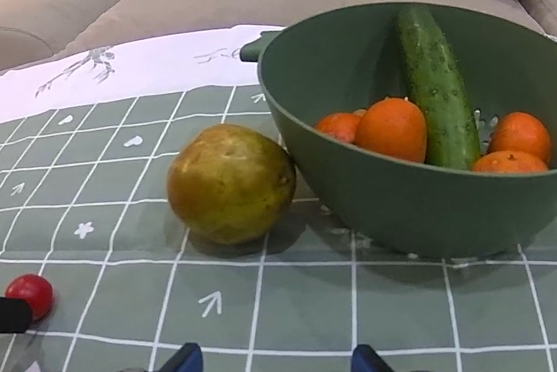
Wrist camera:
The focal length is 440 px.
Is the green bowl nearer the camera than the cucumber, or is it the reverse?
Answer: The cucumber.
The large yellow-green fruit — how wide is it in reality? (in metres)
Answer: 0.060m.
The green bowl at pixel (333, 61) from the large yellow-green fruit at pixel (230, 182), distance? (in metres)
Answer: 0.138m.
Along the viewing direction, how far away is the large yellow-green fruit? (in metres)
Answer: 0.201m.
